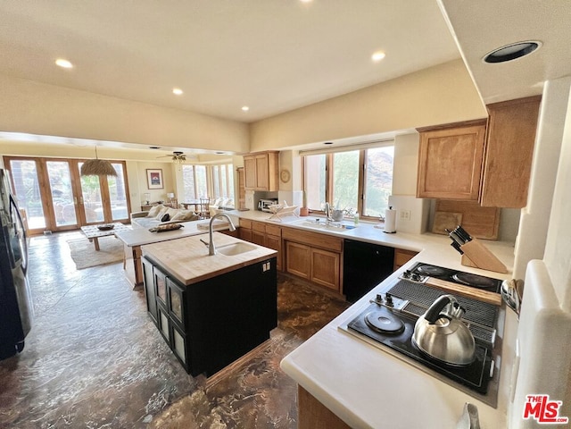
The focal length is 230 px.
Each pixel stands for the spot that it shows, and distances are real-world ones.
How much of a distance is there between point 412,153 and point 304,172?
1.82m

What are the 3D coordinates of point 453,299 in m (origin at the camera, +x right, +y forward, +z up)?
(0.70, 0.95, -0.35)

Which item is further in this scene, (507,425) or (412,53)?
(412,53)

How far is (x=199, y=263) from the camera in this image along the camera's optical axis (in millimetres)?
1906

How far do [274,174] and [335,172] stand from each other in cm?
108

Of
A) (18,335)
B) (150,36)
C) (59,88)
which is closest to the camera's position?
(150,36)

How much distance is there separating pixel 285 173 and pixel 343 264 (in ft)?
6.51

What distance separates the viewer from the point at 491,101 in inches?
58.9

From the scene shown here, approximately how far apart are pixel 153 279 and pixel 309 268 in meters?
1.89

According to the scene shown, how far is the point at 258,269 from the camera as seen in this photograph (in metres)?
2.04

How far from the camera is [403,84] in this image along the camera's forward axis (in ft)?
7.82

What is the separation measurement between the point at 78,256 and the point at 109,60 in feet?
14.5

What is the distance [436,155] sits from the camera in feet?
7.14

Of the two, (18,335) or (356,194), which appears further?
(356,194)

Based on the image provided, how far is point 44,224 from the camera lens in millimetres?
6609

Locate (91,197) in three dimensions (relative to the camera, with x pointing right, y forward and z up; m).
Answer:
(-6.18, 7.34, 0.55)

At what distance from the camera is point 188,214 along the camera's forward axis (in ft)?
17.6

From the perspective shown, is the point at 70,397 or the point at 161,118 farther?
the point at 161,118

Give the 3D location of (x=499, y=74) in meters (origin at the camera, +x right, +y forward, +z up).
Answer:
(1.03, 1.12, 0.68)

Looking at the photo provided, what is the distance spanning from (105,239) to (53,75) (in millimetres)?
4818

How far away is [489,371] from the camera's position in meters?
0.77

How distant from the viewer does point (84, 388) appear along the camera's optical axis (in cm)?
178

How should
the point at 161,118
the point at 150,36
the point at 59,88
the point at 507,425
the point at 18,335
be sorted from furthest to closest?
the point at 161,118
the point at 59,88
the point at 18,335
the point at 150,36
the point at 507,425
